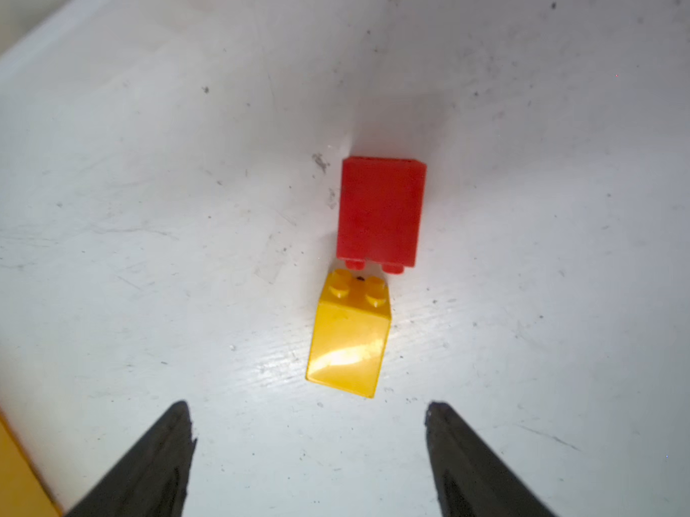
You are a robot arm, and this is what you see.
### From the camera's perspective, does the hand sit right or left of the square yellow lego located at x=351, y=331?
left

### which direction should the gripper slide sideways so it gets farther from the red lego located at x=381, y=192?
left

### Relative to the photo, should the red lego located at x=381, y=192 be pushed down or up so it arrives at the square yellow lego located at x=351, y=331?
down

